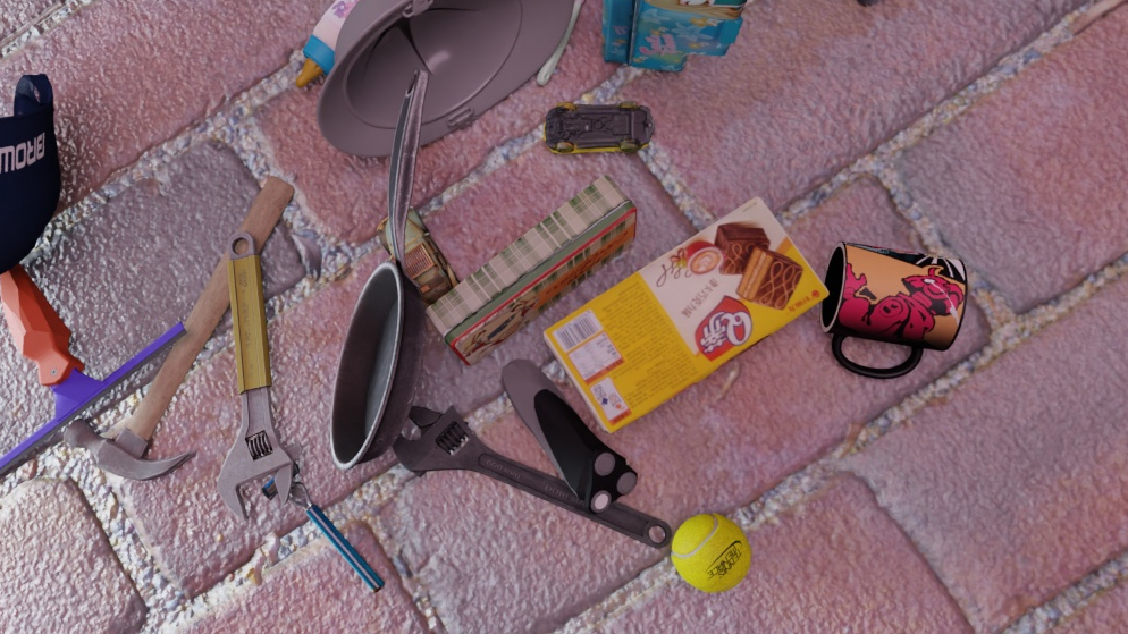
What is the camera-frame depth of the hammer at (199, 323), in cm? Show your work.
Edge pixels: (291, 185), (80, 447)
Real size across the view ≈ 33.3 cm
Size in pixels = √((291 - 80)² + (447 - 185)²) = 336 px
Focal length ≈ 1040 px
Distance = focal length · real size / size in pixels = 1040 · 33.3 / 336 = 103.1 cm
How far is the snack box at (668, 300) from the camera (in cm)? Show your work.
Edge pixels: (576, 388), (797, 248)
Real size across the view ≈ 23.7 cm
Size in pixels = √((797 - 576)² + (388 - 248)²) = 262 px
Distance = focal length · real size / size in pixels = 1040 · 23.7 / 262 = 94.1 cm
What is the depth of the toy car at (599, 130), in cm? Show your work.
Edge pixels: (544, 128), (654, 127)
Real size across the view ≈ 10.6 cm
Size in pixels = √((654 - 544)² + (128 - 127)²) = 110 px
Distance = focal length · real size / size in pixels = 1040 · 10.6 / 110 = 100.2 cm
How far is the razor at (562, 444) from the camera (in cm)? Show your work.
Edge pixels: (502, 369), (622, 495)
Real size across the view ≈ 15.8 cm
Size in pixels = √((622 - 502)² + (495 - 369)²) = 174 px
Distance = focal length · real size / size in pixels = 1040 · 15.8 / 174 = 94.4 cm
